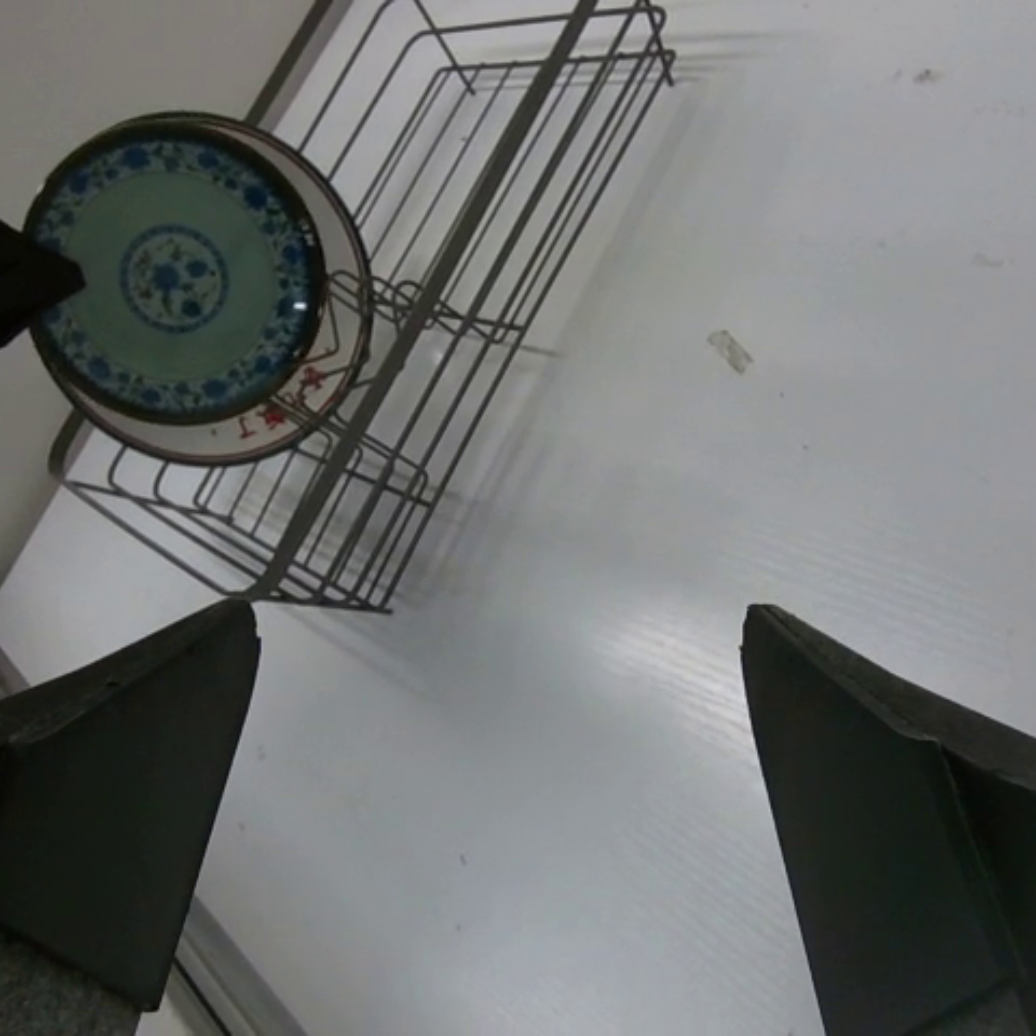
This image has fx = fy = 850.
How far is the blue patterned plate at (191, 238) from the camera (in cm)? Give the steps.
Actual size ≈ 14.5 cm
Edge pixels: (169, 126), (184, 421)
Size in the image = √((184 - 169)² + (421 - 126)²) = 295 px
Depth = focal length × actual size / size in the image = 850 × 14.5 / 295 = 41.8 cm
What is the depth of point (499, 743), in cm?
40.1
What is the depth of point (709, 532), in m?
0.385
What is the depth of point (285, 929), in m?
0.427
